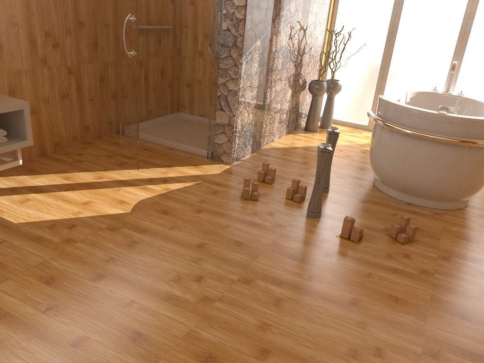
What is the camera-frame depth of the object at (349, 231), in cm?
246.8
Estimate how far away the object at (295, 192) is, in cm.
290.3
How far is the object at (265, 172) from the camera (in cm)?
316.2
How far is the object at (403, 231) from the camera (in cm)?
250.4
